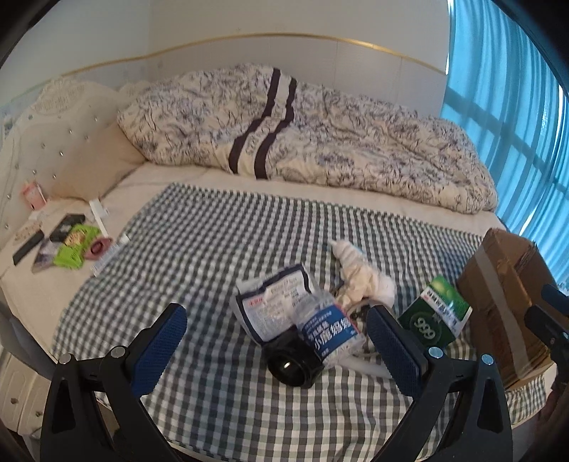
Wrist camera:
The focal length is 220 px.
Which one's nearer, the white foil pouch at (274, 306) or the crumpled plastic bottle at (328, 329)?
That's the crumpled plastic bottle.
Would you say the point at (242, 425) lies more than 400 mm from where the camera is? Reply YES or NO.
NO.
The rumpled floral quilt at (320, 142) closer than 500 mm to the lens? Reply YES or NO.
NO.
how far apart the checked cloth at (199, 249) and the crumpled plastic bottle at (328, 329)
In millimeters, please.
Straight line: 292 mm.
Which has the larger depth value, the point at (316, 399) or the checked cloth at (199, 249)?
That's the checked cloth at (199, 249).
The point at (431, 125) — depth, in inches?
The point at (431, 125) sits about 26.0 in away.
